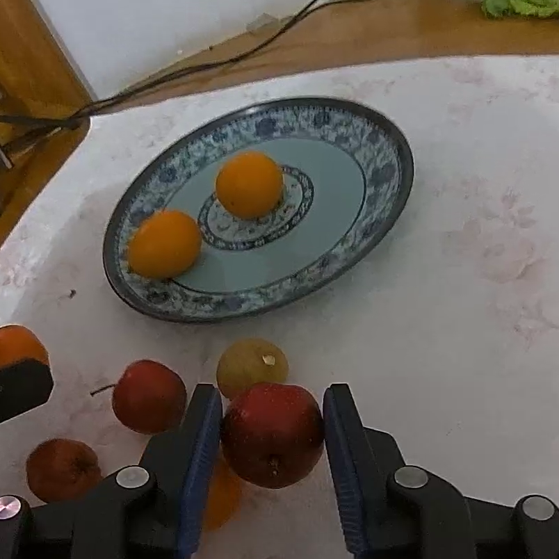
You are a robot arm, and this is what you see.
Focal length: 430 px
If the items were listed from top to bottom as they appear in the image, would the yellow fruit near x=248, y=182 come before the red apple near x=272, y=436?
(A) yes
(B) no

A

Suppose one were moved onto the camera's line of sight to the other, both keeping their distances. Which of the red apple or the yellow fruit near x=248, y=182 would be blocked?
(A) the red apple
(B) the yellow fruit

B

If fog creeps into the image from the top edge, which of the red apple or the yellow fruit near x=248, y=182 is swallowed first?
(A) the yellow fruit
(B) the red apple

A

